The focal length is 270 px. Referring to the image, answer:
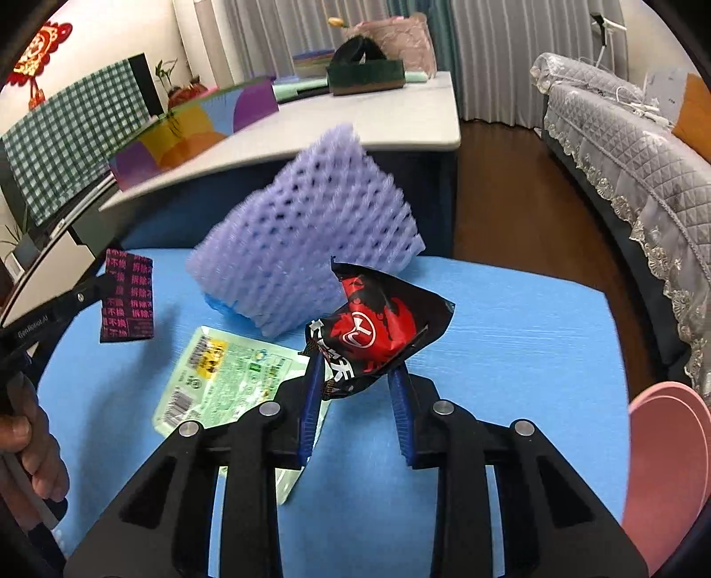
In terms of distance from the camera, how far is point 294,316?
0.180 m

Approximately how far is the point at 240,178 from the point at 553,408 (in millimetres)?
282

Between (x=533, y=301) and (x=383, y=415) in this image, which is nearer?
(x=383, y=415)

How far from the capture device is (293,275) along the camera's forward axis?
165 millimetres

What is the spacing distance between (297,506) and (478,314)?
0.164 m

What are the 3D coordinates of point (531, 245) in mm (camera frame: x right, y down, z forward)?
(492, -130, 643)

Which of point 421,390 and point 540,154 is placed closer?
point 421,390

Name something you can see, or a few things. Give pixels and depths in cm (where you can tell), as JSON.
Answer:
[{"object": "pink bin", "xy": [662, 471]}, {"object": "purple foam net", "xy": [307, 249]}, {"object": "flat green packet", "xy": [227, 374], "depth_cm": 17.3}, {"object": "grey sofa", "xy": [631, 147]}]

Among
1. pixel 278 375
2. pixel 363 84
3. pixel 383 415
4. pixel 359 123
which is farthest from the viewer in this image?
pixel 363 84

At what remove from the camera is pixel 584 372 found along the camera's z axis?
125mm

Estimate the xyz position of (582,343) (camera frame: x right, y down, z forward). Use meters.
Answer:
(0.157, 0.036, 0.138)

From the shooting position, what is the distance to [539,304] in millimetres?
166

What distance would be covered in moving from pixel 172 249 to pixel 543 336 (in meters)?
0.428

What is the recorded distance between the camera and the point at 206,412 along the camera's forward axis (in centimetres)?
15.3

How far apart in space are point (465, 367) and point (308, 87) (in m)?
0.631

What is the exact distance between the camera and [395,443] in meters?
0.129

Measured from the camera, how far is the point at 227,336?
19.3 cm

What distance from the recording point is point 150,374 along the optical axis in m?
0.184
